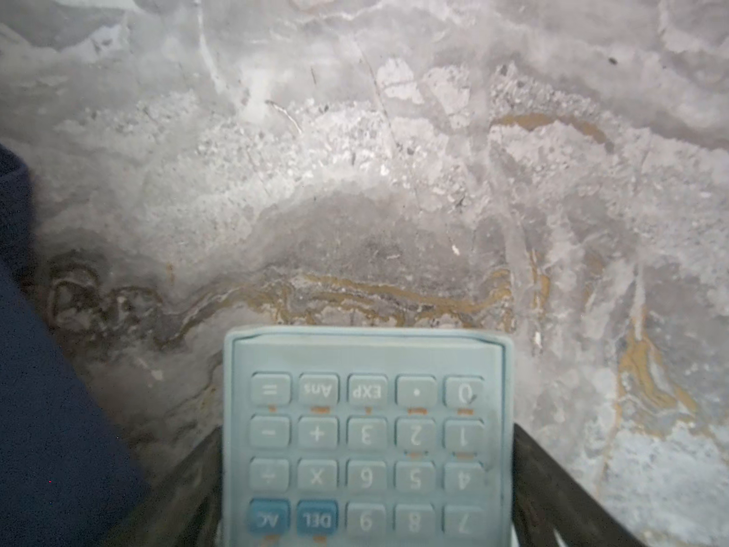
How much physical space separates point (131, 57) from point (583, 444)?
0.189m

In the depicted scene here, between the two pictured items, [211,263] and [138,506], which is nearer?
[138,506]

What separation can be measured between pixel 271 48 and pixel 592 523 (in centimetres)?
14.5

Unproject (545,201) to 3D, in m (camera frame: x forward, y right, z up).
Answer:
(0.099, 0.059, 0.022)

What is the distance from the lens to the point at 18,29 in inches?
3.94

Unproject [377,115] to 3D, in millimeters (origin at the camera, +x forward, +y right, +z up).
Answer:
(100, 4, 49)

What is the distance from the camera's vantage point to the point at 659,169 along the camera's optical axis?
9.9 cm

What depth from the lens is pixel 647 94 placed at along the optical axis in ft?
0.324

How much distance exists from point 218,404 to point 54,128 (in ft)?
0.333

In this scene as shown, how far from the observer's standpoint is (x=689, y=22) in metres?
0.099

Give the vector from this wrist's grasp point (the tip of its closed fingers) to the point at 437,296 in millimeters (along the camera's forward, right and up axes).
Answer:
(4, 25, 42)

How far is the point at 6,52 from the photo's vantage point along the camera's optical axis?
0.100m

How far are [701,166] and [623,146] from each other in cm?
2.6

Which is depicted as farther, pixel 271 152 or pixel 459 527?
pixel 271 152

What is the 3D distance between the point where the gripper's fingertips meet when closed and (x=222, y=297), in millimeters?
61

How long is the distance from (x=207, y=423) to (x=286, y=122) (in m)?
0.095

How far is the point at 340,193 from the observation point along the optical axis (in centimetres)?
10.0

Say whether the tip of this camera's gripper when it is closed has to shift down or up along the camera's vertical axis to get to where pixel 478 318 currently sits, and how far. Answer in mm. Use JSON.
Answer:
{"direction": "up", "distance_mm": 35}

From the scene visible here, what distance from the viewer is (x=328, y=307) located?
100mm

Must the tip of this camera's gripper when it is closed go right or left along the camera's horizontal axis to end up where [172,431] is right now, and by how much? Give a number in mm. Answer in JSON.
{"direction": "left", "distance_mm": 61}

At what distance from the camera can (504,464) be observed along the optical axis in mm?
80

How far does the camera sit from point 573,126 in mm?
99

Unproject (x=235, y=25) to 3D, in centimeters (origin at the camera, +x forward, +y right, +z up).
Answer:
(10.0, -4.3, 7.7)

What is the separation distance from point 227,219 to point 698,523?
0.579 ft
